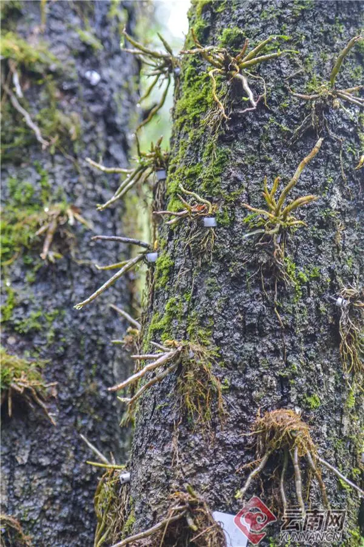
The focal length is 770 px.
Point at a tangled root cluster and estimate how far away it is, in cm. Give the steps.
Location: (286, 445)
Edges: (272, 411), (304, 514)
Size in the image = √((304 − 272)² + (514 − 411)²) = 108 px
Physical size ≈ 12.9 cm
Depth = focal length × physical size / size in the image = 770 × 12.9 / 108 = 92.0 cm
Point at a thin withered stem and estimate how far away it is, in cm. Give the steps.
Location: (150, 530)
Edges: (111, 546), (185, 512)
Size in the image = √((185 − 111)² + (546 − 512)²) = 81 px
Physical size ≈ 9.7 cm
Depth = focal length × physical size / size in the image = 770 × 9.7 / 81 = 92.2 cm
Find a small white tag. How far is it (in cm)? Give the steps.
Location: (230, 529)
Edges: (217, 511), (242, 546)
Size in the image = √((242 − 217)² + (546 − 511)²) = 43 px
Physical size ≈ 5.2 cm
Depth = focal length × physical size / size in the image = 770 × 5.2 / 43 = 93.1 cm
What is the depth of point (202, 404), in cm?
96.1
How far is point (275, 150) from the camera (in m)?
1.021
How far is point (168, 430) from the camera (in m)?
0.975
